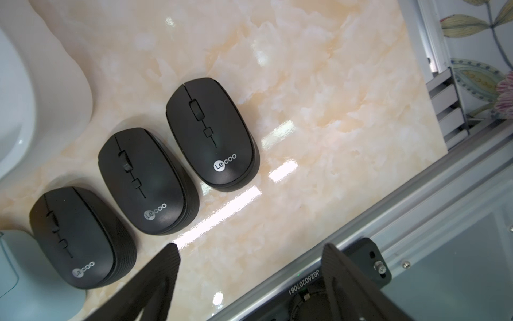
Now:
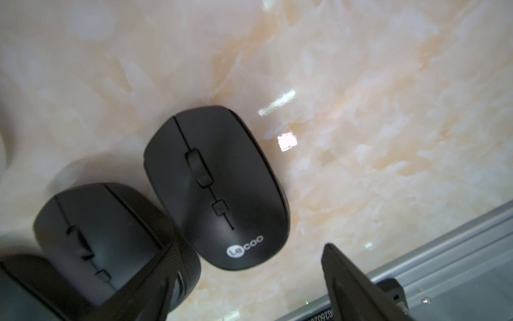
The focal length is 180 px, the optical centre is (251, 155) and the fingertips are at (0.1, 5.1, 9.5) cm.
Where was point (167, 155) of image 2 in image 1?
[179, 105]
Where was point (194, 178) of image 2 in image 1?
[193, 115]
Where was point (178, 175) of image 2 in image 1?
[185, 115]
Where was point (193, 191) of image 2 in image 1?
[193, 124]
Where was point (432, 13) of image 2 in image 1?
[325, 26]
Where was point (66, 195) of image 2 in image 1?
[120, 133]
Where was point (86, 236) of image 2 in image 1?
[129, 157]
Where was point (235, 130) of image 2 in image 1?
[216, 89]
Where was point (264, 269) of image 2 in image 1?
[249, 215]
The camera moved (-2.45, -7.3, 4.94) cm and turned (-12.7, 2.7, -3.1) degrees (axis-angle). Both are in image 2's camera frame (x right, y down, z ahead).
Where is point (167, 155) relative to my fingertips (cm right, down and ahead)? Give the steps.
Match in image 1: (179, 105)
Lens distortion: small
Without the rotation = (179, 105) rotated by (12.7, -2.7, 3.1) degrees = (166, 52)
Parallax in y = 52 - 155 = -103 px
Pixels from centre = 52 - 155 = -103 px
Depth = (focal length * move down - pixels from centre * move ahead) / parallax = (180 * (-7.3) - (-103) * 4.94) / (-103) = (-1314 - (-508.82)) / (-103) = -805.18 / (-103) = 7.8 cm
Right of the camera = (x - centre x) * depth / focal length = (167 - 251) * 7.8 / 180 = -3.6 cm
Down from the camera = (y - centre y) * depth / focal length = (155 - 155) * 7.8 / 180 = 0.0 cm
From the fingertips = (right, down, depth) - fingertips = (-3.6, 0.0, 7.8) - (0.1, 5.1, 9.5) = (-3.7, -5.1, -1.7) cm
Would closing now pinch that exact spot? no
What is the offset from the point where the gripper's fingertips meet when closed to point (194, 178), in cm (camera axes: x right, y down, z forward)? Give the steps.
Match in image 1: (193, 115)
Lens distortion: small
Without the rotation = (193, 115) rotated by (12.7, -2.7, 3.1) degrees = (182, 65)
Parallax in y = 65 - 178 = -113 px
Pixels from centre = 65 - 155 = -90 px
Depth = (focal length * move down - pixels from centre * move ahead) / parallax = (180 * (-7.3) - (-90) * 4.94) / (-113) = (-1314 - (-444.6)) / (-113) = -869.4 / (-113) = 7.7 cm
Right of the camera = (x - centre x) * depth / focal length = (194 - 251) * 7.7 / 180 = -2.4 cm
Down from the camera = (y - centre y) * depth / focal length = (178 - 155) * 7.7 / 180 = 1.0 cm
From the fingertips = (right, down, depth) - fingertips = (-2.4, 1.0, 7.7) - (0.1, 5.1, 9.5) = (-2.5, -4.1, -1.8) cm
Would closing now pinch that exact spot? no
